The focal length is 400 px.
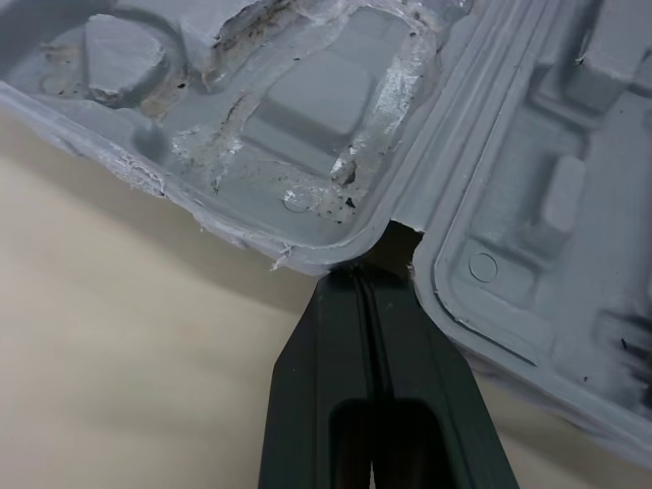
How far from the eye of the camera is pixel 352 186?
10.1cm

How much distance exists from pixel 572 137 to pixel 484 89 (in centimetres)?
3.3

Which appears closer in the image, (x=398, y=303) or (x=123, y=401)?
(x=398, y=303)

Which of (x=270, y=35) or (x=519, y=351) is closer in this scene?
(x=519, y=351)

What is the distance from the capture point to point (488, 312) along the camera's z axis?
0.286 feet

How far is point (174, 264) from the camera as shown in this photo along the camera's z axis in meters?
0.118

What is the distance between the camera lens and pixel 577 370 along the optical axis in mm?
93

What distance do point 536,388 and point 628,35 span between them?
0.111m

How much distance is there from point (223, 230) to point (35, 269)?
0.067 meters

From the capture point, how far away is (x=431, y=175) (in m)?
0.093

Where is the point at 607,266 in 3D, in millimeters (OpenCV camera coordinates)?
(78, 6, 108)

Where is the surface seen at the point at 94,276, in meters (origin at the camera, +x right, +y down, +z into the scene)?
(-0.068, 0.009, 0.117)

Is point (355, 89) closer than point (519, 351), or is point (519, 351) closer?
point (519, 351)

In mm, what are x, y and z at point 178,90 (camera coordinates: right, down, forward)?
(-41, -44, 110)

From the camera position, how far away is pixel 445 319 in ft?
0.258

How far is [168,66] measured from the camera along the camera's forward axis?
4.32 inches

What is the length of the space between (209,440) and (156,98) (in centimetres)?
9.3

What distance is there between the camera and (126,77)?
0.103m

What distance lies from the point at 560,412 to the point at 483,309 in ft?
0.082

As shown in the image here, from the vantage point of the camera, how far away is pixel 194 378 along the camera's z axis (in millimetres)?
109

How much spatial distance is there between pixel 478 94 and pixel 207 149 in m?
0.075
